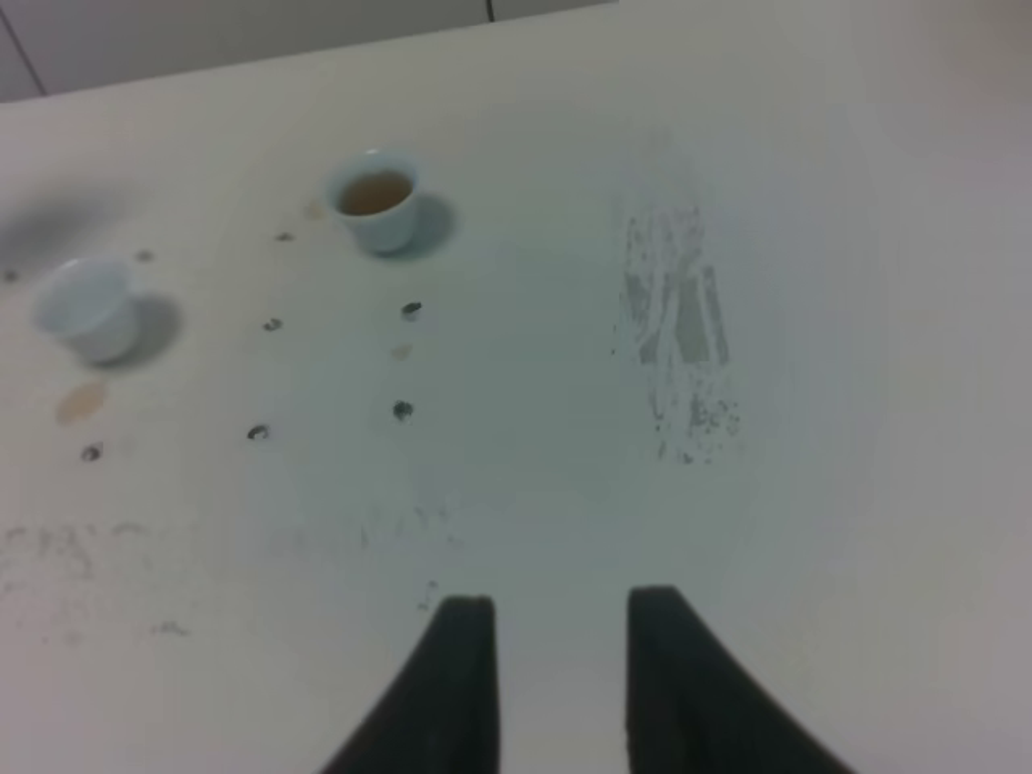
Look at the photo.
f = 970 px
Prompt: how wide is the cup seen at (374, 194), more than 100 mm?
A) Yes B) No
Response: B

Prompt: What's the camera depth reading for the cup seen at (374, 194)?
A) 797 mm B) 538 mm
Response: B

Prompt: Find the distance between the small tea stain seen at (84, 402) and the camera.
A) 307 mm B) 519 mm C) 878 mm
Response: B

